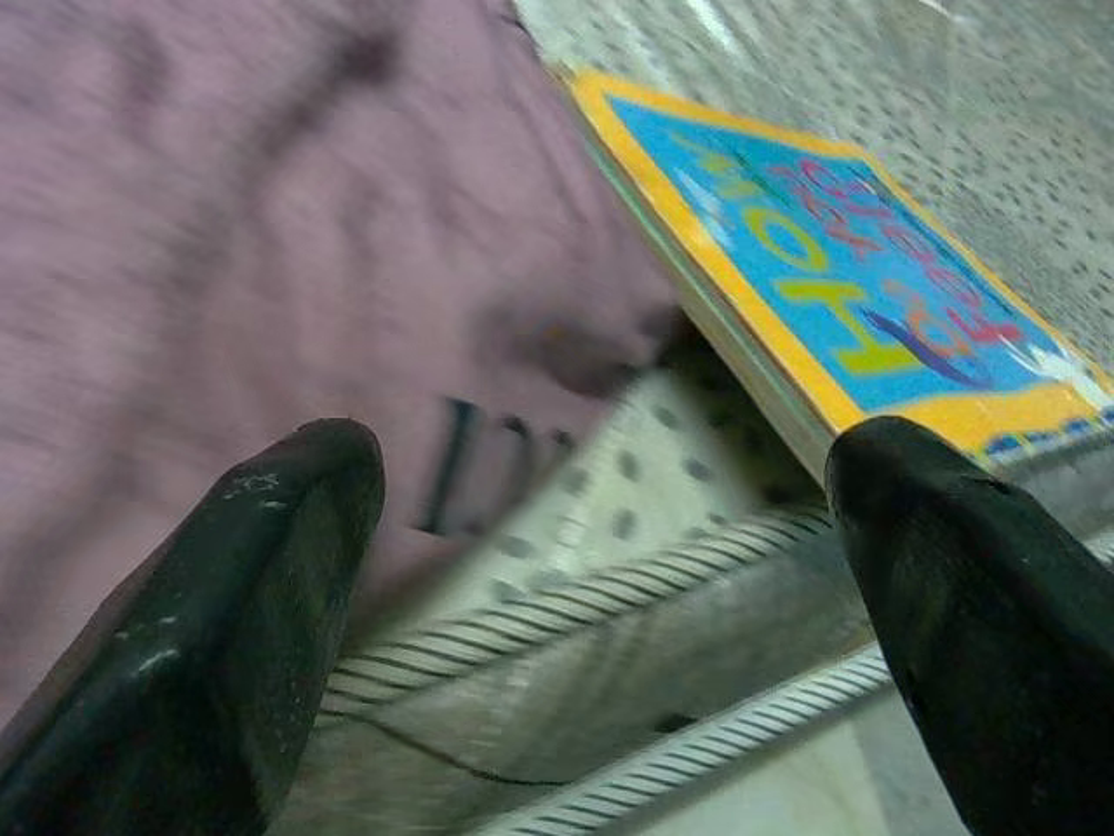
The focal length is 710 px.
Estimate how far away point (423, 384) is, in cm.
13.2
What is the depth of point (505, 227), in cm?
15.9
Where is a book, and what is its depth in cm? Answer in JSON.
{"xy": [838, 296], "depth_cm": 20.4}
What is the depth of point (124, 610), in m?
0.060
